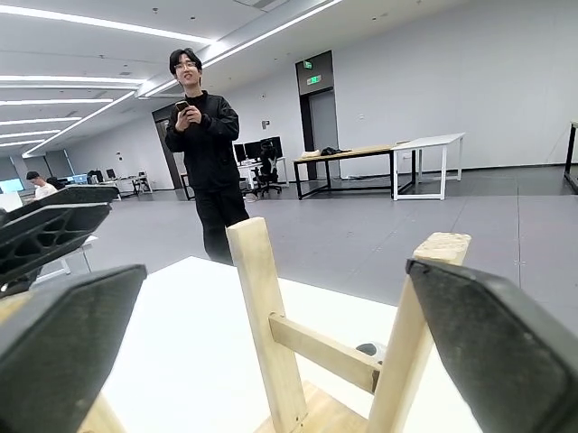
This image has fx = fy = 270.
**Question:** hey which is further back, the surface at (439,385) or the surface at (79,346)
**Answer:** the surface at (439,385)

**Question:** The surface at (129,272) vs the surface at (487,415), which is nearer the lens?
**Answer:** the surface at (487,415)

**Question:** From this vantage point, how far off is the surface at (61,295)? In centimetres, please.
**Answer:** 6.2 centimetres

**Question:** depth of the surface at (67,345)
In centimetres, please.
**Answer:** 6.0 centimetres

